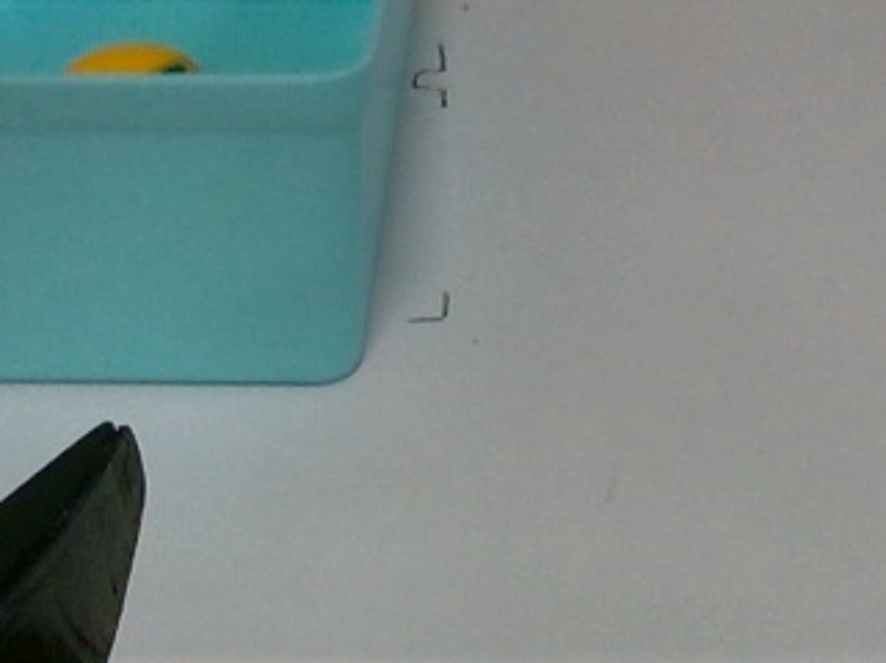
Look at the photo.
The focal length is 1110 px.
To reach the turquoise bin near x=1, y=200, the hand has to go left.
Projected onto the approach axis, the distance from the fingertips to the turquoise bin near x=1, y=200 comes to one hundred eighty-four millimetres.
